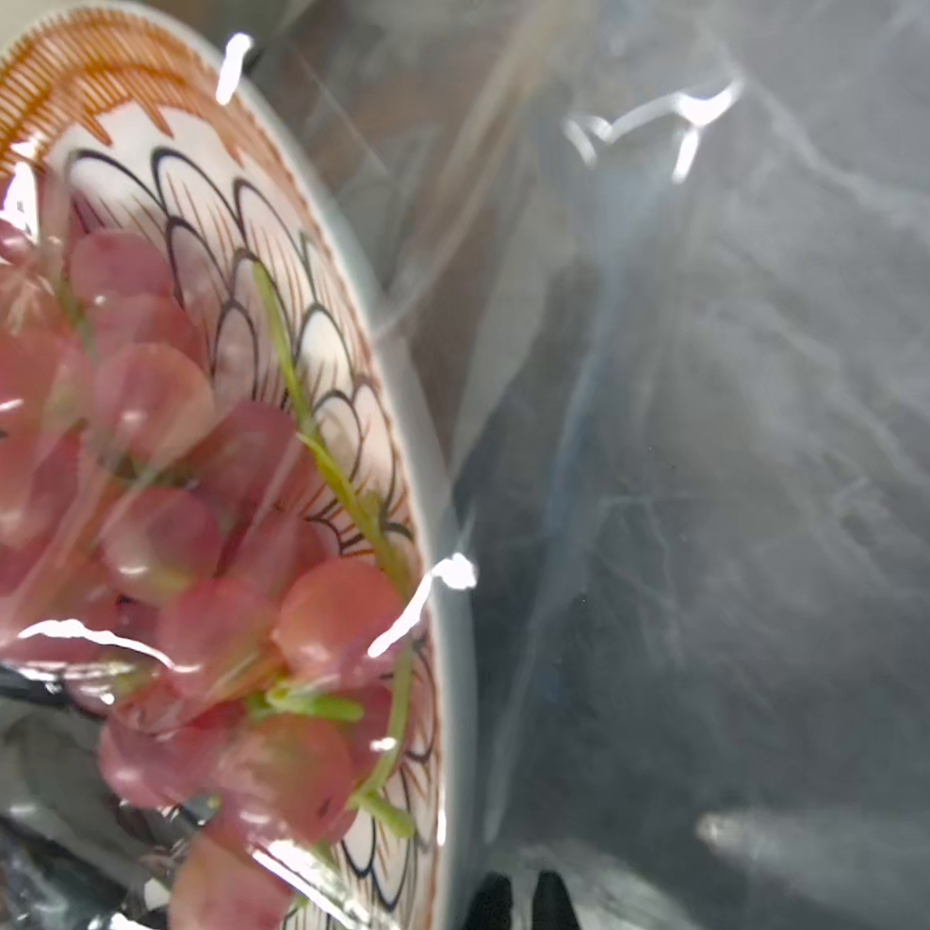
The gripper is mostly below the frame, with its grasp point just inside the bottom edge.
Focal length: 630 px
**Question:** How much approach distance remains between the fingertips and the grapes?
A: 2.7 cm
B: 1.4 cm
**Answer:** A

**Question:** Is the gripper more to the left than the grapes is?
A: No
B: Yes
**Answer:** A

**Question:** Where is the grapes vertically relative to where my hand is pointing, in the wrist camera image?
A: 4.4 cm up
B: 4.4 cm down
**Answer:** A

